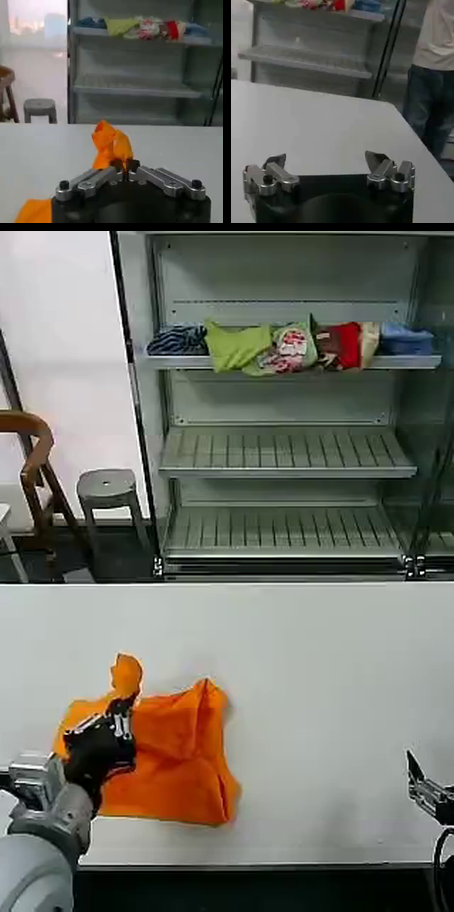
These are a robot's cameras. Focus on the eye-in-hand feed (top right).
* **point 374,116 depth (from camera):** 59.6 cm.
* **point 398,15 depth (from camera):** 114.6 cm.
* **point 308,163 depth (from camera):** 35.2 cm.
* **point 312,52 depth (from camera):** 163.0 cm.
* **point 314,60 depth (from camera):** 142.6 cm.
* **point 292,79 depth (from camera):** 169.5 cm.
